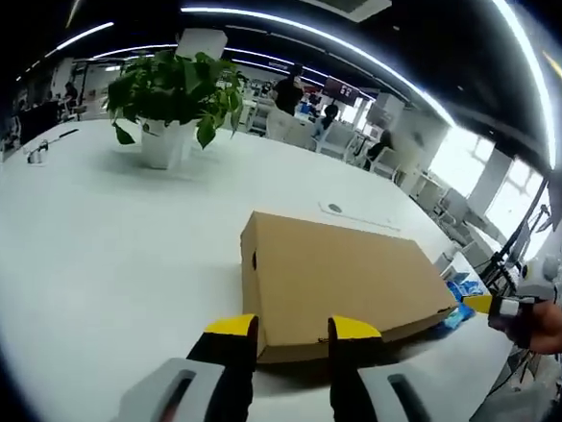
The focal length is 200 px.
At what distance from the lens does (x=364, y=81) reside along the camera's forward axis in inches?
177.08

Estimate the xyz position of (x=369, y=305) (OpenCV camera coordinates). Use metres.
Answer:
(0.078, 0.083, 0.154)

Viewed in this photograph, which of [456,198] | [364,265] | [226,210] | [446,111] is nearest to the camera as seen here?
[364,265]

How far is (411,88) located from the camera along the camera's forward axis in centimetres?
339.1

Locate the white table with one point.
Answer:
[92, 233]

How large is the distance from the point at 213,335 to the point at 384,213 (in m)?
0.680

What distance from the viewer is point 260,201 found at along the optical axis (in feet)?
1.468

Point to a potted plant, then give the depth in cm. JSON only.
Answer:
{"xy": [174, 88], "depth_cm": 29.9}

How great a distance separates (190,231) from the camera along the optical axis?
1.000 feet

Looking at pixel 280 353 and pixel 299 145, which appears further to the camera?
pixel 299 145

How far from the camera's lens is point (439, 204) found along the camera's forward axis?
3111 mm

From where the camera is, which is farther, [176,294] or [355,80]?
[355,80]

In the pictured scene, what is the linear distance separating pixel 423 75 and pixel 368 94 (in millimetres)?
2497

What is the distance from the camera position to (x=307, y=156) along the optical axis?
91.5 cm

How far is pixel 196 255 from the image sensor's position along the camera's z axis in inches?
10.64

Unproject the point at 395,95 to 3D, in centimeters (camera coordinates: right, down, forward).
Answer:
(311.9, -331.7, 434.6)

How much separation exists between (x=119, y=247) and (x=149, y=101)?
27.6 cm

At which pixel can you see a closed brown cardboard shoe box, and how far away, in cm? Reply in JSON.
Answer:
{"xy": [342, 281], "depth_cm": 16.8}

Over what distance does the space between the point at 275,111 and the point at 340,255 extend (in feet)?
8.871

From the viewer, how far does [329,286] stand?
6.24 inches
